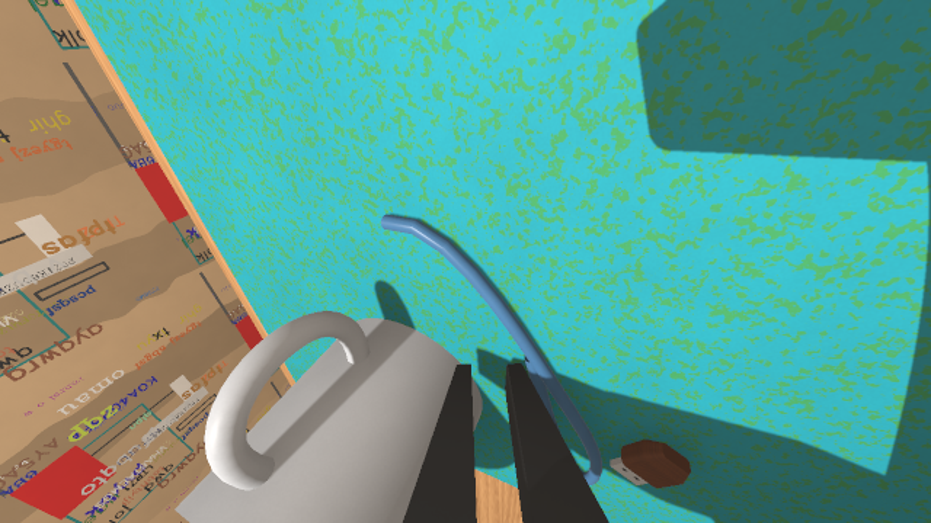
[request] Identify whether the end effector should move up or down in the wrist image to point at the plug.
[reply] down
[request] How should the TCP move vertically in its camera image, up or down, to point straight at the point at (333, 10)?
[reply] up
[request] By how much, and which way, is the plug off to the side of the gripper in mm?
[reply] 61 millimetres to the right
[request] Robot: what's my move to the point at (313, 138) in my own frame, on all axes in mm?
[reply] 63 millimetres to the left, 91 millimetres up, 25 millimetres forward
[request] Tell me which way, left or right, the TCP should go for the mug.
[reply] left
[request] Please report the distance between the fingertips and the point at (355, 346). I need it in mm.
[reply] 57 millimetres
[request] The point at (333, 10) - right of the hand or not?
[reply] nope
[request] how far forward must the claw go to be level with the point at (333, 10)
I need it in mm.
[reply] 13 millimetres
